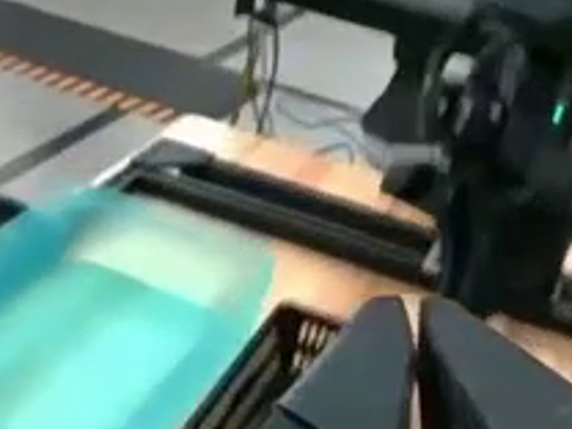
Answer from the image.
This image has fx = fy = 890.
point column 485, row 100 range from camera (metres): 0.470
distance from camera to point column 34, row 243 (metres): 0.692
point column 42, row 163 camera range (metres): 2.635
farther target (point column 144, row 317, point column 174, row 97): point column 174, row 97
